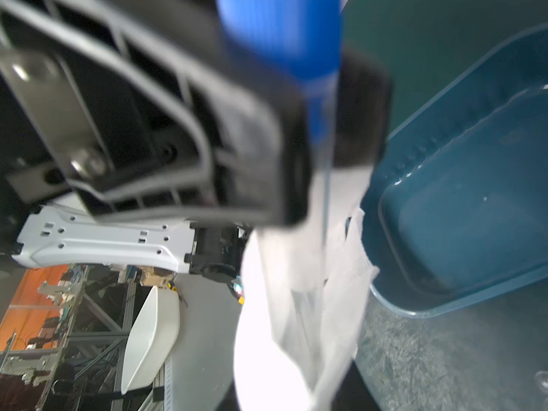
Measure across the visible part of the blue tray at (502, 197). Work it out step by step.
Physical span ≈ 17.2 cm
Edges: (472, 66), (545, 277)
Apparent span = sqrt((545 - 472)^2 + (277 - 66)^2) = 223 px
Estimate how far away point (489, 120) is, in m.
0.263
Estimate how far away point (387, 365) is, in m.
0.266
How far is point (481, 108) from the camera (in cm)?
25.7
